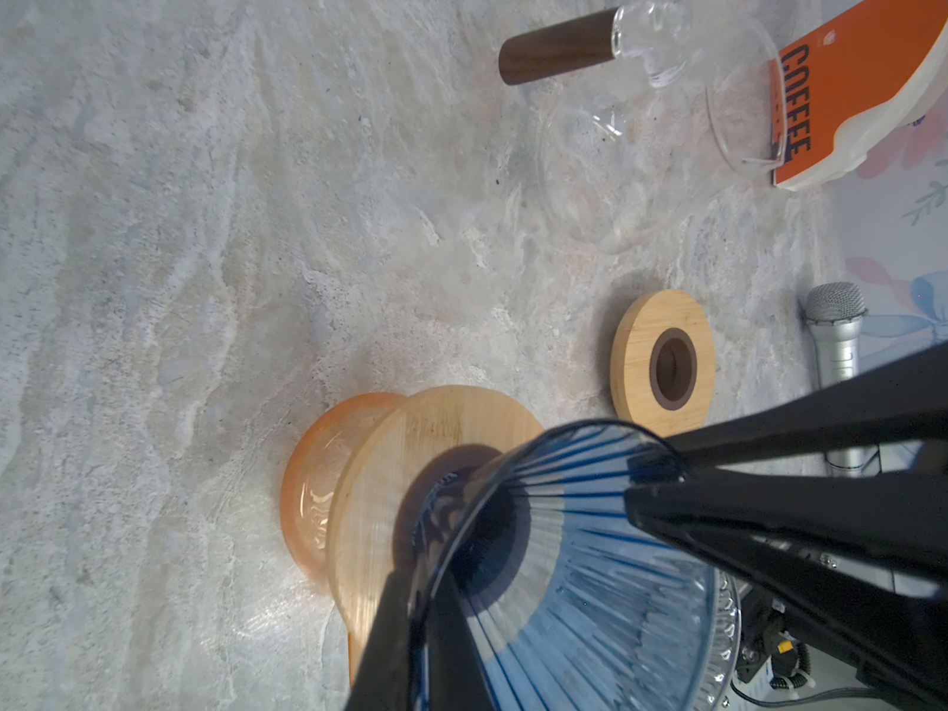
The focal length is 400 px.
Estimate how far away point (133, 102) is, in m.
0.181
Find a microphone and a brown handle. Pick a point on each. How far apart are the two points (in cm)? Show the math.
Microphone: pixel (833, 312), depth ≈ 43.2 cm
Brown handle: pixel (561, 48), depth ≈ 20.8 cm
Offset in the image plane ≈ 39.2 cm
Depth offset = 43.2 − 20.8 = 22.4 cm
Total distance = √(offset in the image plane² + depth offset²) = √(39.2² + 22.4²) = 45.1 cm
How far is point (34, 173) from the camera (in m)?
0.167
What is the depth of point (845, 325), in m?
0.431
